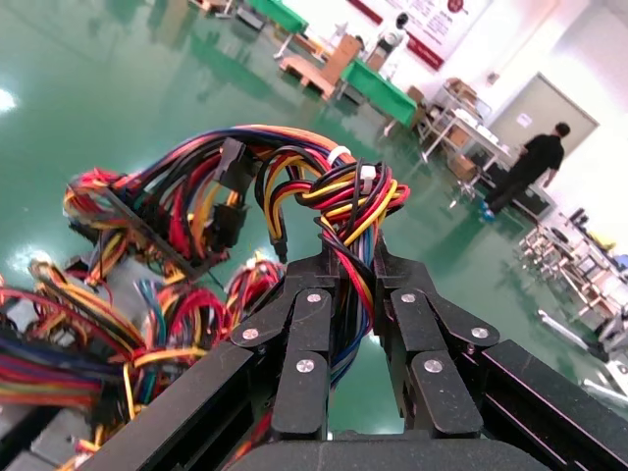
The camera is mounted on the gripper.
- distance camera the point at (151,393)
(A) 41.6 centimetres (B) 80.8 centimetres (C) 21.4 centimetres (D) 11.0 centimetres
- C
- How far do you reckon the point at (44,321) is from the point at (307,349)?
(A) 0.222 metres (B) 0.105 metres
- A
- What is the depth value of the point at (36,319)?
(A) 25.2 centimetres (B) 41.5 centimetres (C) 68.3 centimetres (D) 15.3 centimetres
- A
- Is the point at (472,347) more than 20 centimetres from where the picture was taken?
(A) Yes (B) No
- B
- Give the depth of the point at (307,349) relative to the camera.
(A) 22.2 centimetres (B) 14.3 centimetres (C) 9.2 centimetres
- C
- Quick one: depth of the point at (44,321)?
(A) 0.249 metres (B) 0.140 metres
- A
